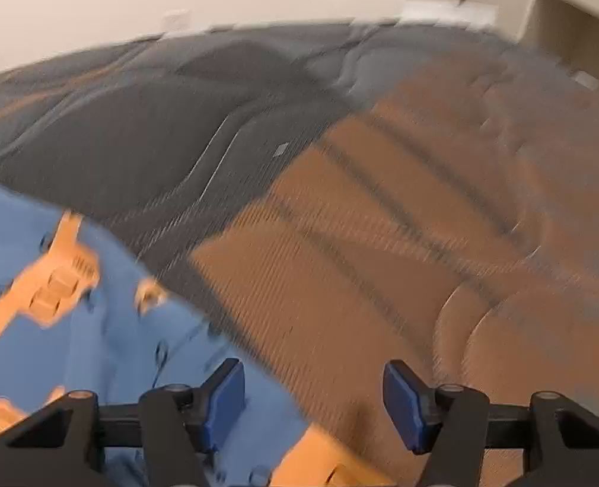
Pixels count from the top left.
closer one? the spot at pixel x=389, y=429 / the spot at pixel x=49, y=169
That would be the spot at pixel x=389, y=429.

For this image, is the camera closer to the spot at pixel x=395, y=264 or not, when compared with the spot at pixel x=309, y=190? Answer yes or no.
yes

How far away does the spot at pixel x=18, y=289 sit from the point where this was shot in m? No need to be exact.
Maybe 0.19 meters.

